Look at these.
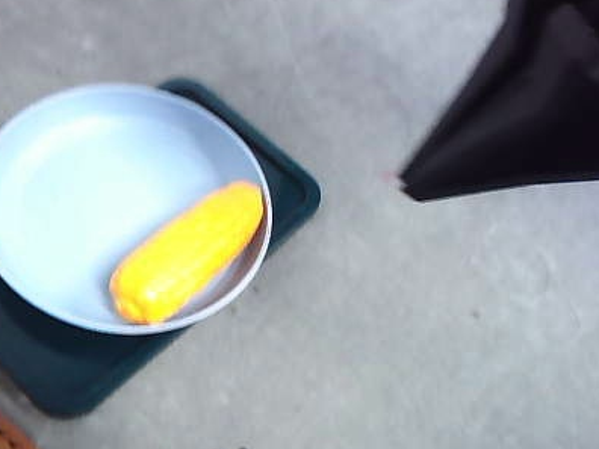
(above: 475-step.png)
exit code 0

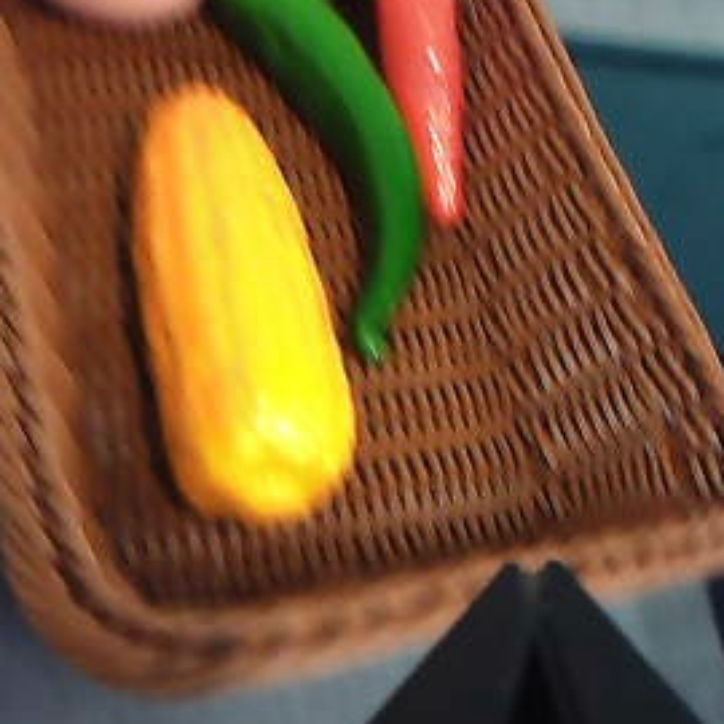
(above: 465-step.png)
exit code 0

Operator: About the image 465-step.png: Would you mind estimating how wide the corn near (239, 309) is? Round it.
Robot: About 5 cm.
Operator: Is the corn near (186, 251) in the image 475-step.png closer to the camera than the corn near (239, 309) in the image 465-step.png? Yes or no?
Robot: No.
